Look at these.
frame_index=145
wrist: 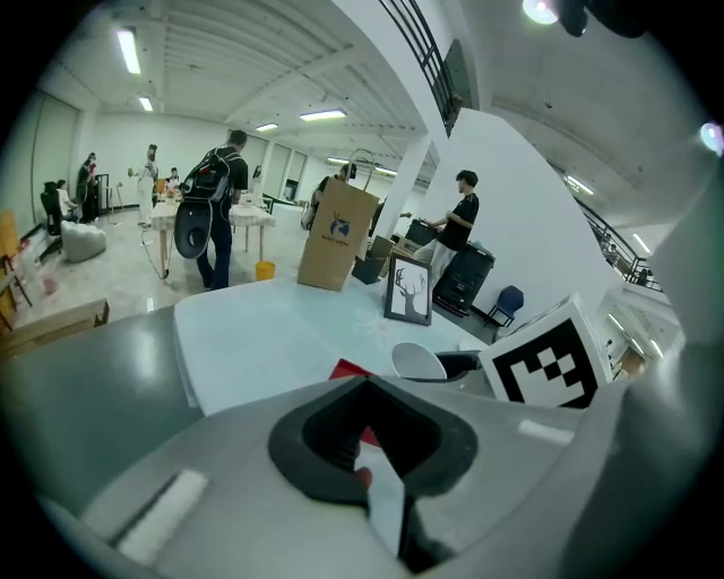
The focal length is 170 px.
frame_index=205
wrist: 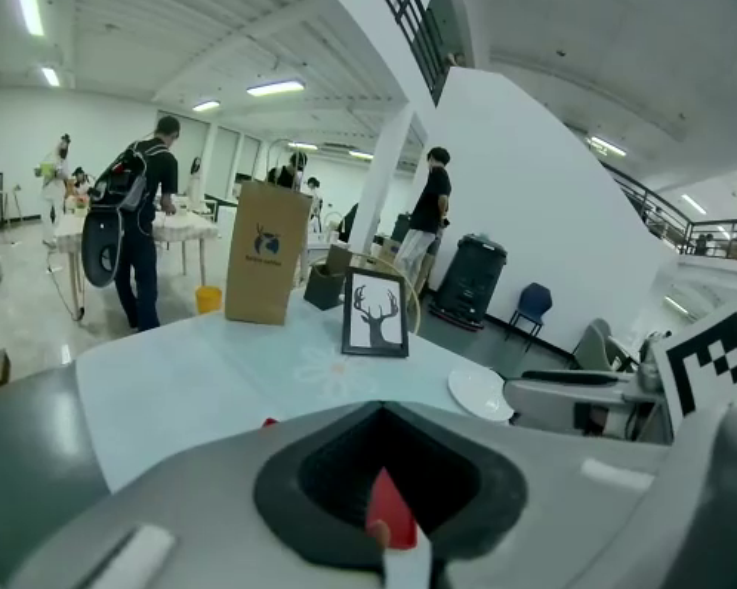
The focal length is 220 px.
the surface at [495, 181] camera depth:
251 cm.
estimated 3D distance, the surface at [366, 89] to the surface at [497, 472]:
366 cm.
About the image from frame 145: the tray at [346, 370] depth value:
26 cm.
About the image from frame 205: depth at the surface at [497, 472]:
5 cm.
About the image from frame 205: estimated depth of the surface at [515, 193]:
243 cm.
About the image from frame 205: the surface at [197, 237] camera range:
168 cm.
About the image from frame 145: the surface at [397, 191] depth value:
229 cm.
